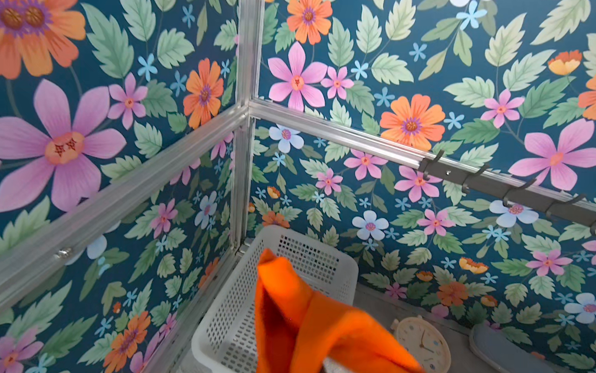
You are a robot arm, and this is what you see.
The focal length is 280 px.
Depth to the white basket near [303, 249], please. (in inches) About 30.0 in.
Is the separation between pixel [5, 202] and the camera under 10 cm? No.
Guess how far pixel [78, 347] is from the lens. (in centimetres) About 41.5 cm.
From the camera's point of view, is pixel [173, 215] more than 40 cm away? Yes.
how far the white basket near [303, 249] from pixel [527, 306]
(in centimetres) About 56.0 cm.
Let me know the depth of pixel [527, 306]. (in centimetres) About 68.7 cm.
